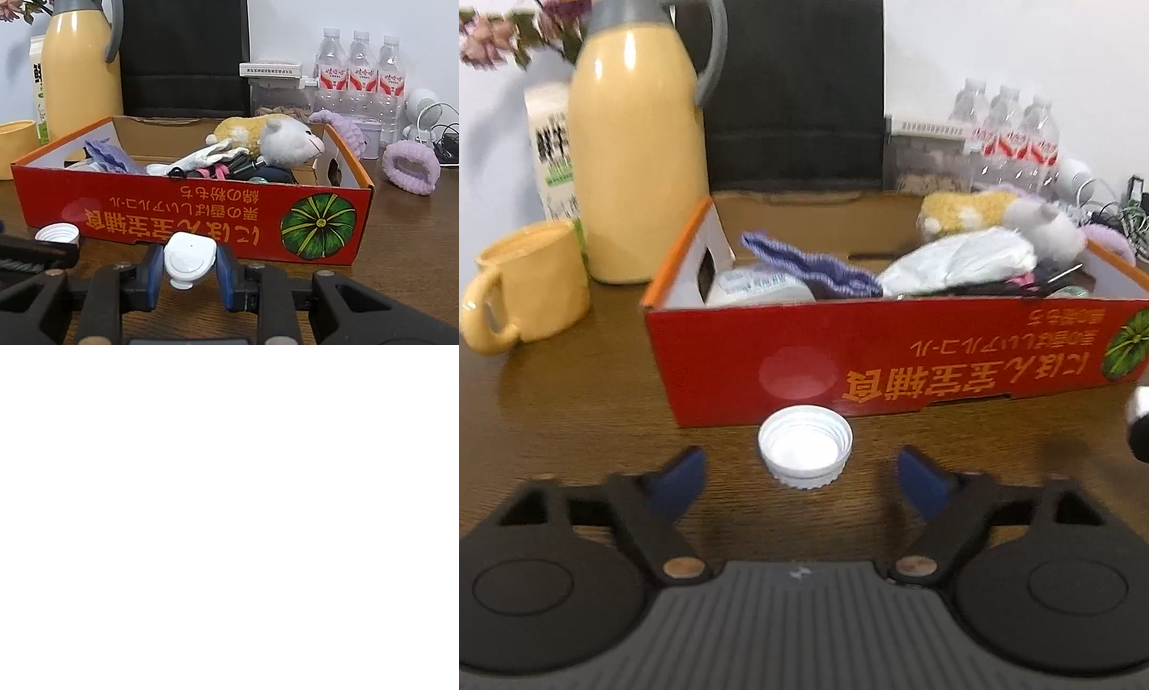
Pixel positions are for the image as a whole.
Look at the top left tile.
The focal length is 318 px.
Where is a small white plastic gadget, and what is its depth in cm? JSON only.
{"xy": [189, 259], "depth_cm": 14.5}
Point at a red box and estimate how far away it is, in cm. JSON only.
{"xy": [189, 214], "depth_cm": 25.0}
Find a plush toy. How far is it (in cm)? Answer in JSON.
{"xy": [274, 137], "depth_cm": 28.7}
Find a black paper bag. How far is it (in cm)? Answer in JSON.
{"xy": [184, 43], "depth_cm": 54.6}
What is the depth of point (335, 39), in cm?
52.7
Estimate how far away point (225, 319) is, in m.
0.196
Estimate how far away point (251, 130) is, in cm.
34.8
